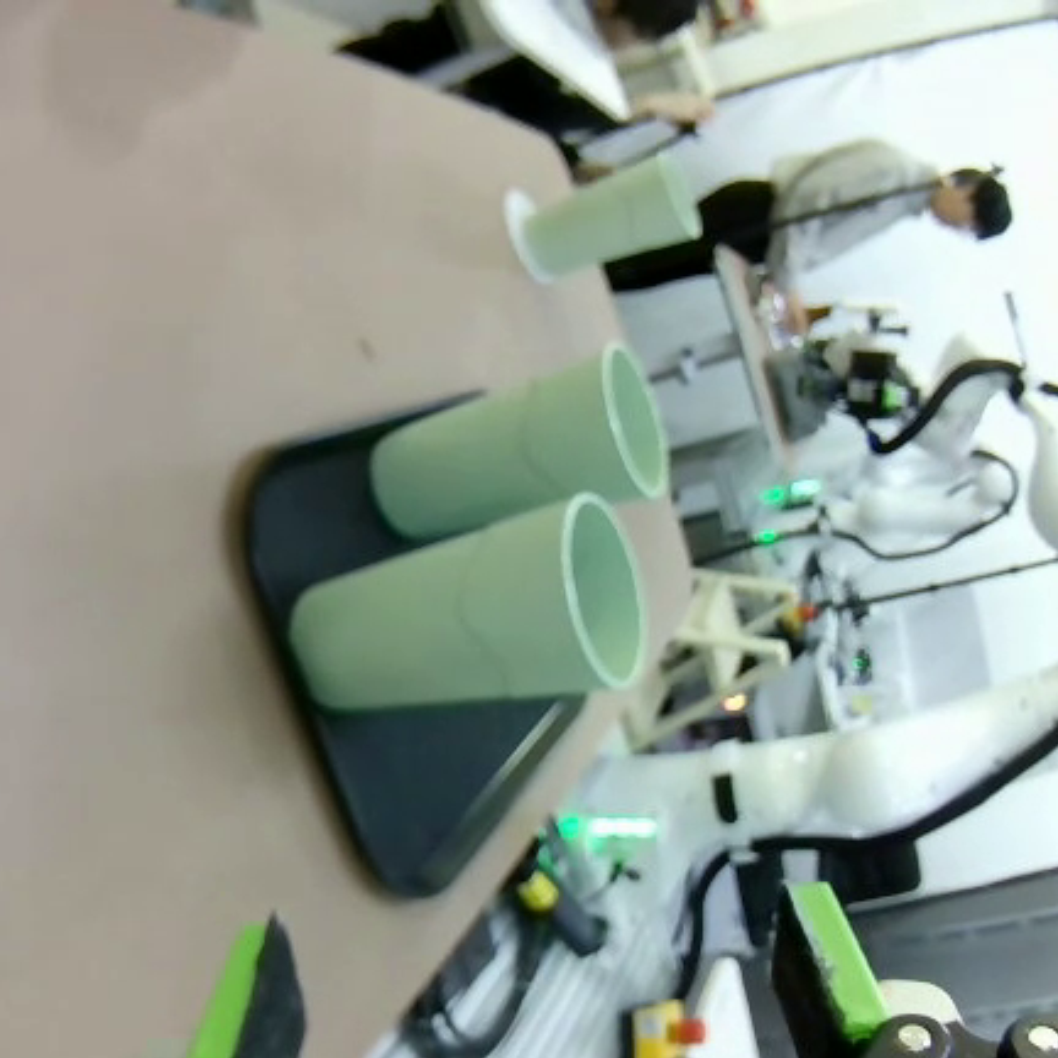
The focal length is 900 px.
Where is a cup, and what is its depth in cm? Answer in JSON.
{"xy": [527, 606], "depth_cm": 36.6}
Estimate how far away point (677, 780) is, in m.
0.982
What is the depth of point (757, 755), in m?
0.958
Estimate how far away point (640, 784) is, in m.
1.002
